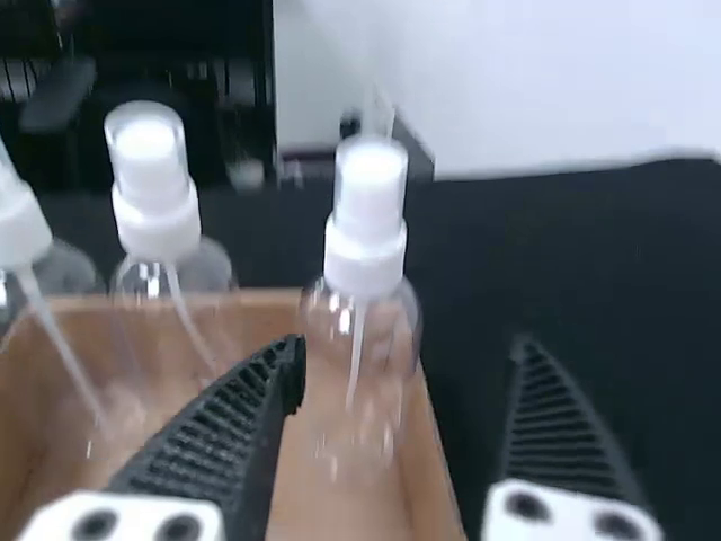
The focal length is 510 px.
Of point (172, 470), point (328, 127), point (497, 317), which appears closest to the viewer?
point (172, 470)

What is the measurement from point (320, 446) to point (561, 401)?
0.452 feet

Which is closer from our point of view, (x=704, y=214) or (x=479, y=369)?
(x=479, y=369)

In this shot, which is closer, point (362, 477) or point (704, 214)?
point (362, 477)

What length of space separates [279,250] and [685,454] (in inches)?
9.39

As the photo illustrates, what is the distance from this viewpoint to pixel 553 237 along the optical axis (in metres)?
0.341

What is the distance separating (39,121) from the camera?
700 mm

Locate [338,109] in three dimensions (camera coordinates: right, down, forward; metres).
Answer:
(-0.048, -0.507, 1.667)

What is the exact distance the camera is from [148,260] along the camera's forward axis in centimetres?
15.7

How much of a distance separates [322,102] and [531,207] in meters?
1.394

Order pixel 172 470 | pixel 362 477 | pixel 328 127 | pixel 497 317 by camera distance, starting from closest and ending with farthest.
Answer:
pixel 172 470, pixel 362 477, pixel 497 317, pixel 328 127

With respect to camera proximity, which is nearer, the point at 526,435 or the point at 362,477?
the point at 526,435

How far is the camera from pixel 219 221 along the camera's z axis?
34.6 cm

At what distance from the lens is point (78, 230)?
29.9cm

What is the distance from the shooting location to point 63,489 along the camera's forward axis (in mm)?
203

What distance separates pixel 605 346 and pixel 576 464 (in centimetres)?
21.0

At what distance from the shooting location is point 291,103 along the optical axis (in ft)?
5.416

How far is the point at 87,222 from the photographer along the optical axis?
304 mm

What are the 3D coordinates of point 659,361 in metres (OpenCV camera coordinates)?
(0.159, 0.050, 0.267)

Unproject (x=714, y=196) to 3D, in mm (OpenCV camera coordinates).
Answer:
(259, -49, 367)

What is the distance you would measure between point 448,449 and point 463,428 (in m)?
0.013

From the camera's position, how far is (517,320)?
28.4 centimetres

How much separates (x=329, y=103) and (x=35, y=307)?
158.4 cm
